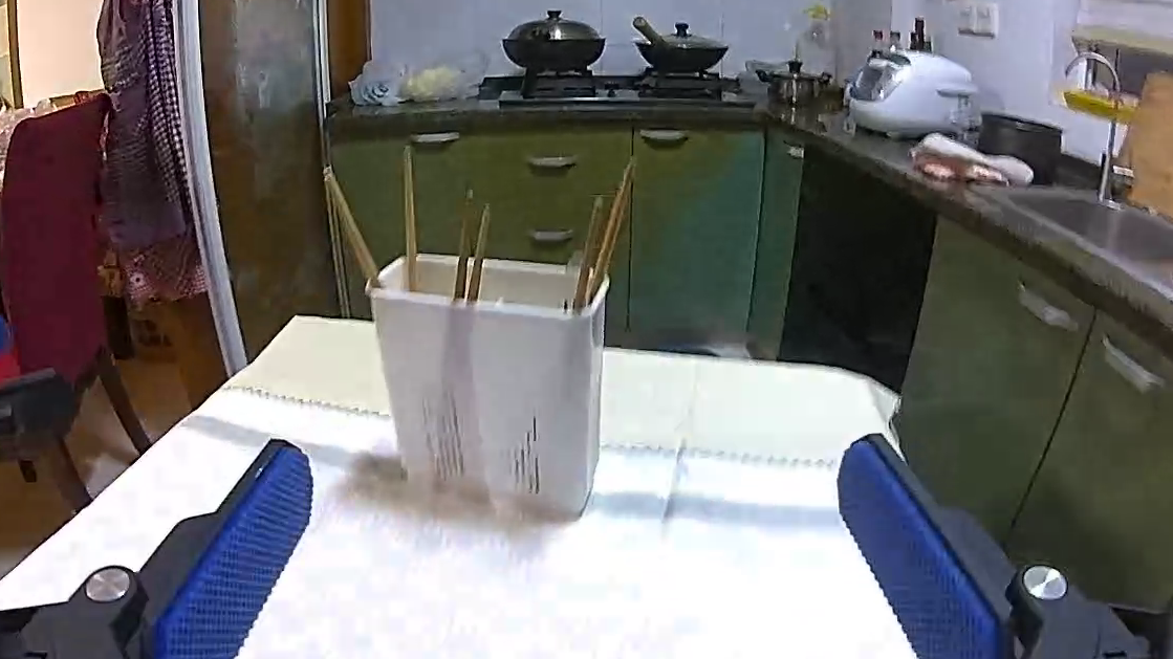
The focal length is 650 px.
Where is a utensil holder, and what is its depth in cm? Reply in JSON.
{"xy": [495, 383], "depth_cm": 38.3}
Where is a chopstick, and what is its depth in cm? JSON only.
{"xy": [372, 270], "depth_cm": 39.0}
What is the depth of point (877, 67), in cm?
141.0
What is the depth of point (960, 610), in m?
0.07
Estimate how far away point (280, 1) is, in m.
1.41
